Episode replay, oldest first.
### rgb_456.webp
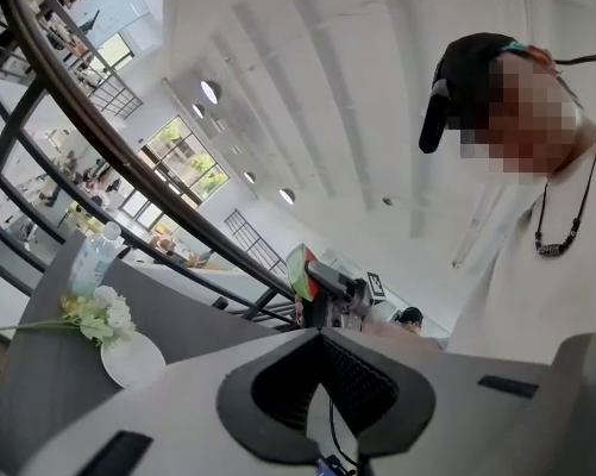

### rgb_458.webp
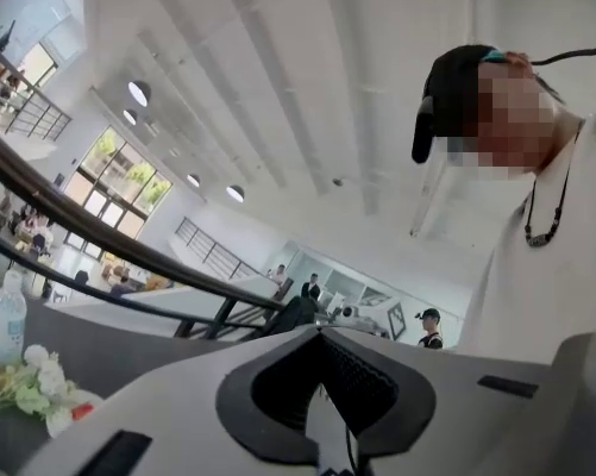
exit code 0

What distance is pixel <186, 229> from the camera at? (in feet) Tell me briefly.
Pixel <186, 229> lies at roughly 22 ft from the camera.

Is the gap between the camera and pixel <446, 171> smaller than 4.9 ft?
Nope

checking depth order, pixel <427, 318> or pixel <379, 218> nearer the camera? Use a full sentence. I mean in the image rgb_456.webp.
Out of pixel <427, 318> and pixel <379, 218>, closest to the camera is pixel <427, 318>.

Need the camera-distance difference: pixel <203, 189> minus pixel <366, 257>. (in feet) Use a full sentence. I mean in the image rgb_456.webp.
Pixel <203, 189> is more remote from the camera than pixel <366, 257> by 10 ft.

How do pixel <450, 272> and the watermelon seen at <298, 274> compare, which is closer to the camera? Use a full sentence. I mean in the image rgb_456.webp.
Checking pixel <450, 272> against the watermelon seen at <298, 274>, the one with less depth is the watermelon seen at <298, 274>.

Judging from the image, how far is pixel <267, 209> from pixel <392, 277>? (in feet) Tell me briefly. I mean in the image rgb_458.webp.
From pixel <267, 209> to pixel <392, 277> it is 13 ft.

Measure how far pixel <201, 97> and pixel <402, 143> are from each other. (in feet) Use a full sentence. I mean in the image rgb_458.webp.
The direct distance between pixel <201, 97> and pixel <402, 143> works out to 14 ft.

